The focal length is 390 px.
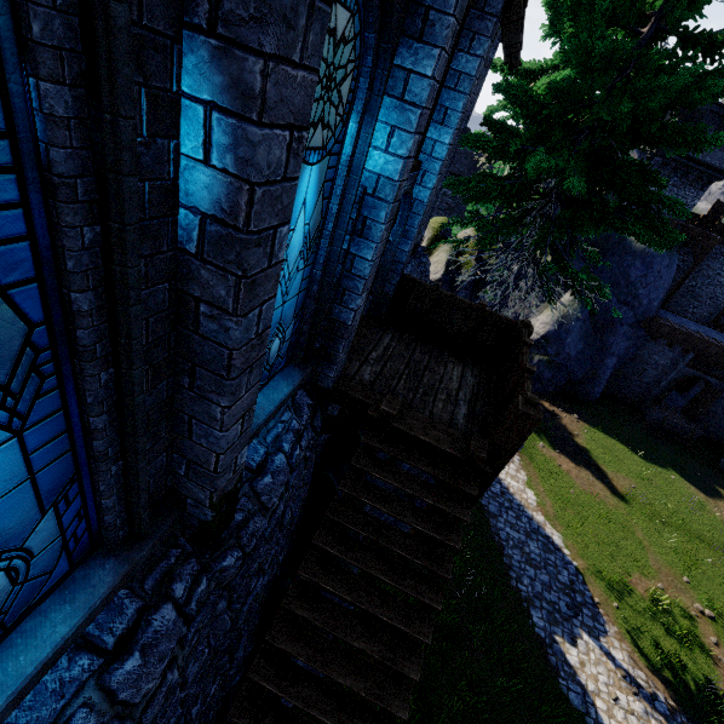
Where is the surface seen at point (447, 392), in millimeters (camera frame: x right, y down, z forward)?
(1554, 573, 7107)

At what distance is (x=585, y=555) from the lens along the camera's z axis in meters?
15.5

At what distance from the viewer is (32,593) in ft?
7.56

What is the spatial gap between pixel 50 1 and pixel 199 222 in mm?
921

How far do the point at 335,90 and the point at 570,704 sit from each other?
1552 centimetres

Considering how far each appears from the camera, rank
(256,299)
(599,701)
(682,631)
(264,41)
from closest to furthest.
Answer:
(264,41)
(256,299)
(599,701)
(682,631)

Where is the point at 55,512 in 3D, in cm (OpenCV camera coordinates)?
(-178, 88, 220)

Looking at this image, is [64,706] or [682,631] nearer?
[64,706]

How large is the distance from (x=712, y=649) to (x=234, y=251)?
20.7m

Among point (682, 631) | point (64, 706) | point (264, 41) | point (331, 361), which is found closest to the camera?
point (264, 41)

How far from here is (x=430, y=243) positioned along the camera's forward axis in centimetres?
1489

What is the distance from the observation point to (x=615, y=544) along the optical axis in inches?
647

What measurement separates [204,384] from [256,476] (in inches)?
95.4

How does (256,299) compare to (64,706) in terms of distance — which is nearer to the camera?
(256,299)

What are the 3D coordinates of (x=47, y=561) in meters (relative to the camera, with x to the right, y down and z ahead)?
(-1.93, 1.22, 2.32)

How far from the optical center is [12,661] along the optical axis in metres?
2.22

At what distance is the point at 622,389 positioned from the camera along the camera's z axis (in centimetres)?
2713

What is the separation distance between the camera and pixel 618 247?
79.8ft

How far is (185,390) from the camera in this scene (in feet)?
8.74

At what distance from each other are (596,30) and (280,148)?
8.79 meters

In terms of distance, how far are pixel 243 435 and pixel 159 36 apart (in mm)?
2478

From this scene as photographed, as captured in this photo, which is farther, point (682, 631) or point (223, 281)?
point (682, 631)

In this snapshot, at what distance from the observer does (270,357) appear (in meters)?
4.46
